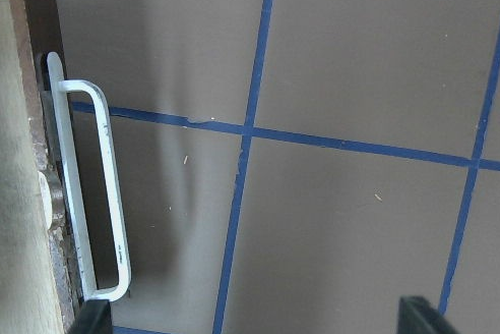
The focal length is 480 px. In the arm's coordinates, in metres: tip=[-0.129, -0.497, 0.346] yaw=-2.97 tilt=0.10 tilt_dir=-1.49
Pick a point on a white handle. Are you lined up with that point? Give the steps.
White handle: pixel (61, 87)
Spot straight below the gripper: (235, 195)
Error right in the image: about -0.124 m
Error up in the image: about 0.097 m
Image right, in the arm's axes = (cos(yaw), sin(yaw)) = (cos(-2.97), sin(-2.97)) = (-0.985, -0.171)
Image up, in the arm's axes = (-sin(yaw), cos(yaw)) = (0.171, -0.985)
Move = error right * image right + error up * image up = -0.124 * (-0.985, -0.171) + 0.097 * (0.171, -0.985) = (0.139, -0.074) m
Goal = tip + move = (-0.129, -0.497) + (0.139, -0.074) = (0.010, -0.571) m
Length of the move = sqrt(0.139^2 + (-0.074)^2) = 0.157 m
Lined up (within 0.02 m)? 0.157 >= 0.02, so no
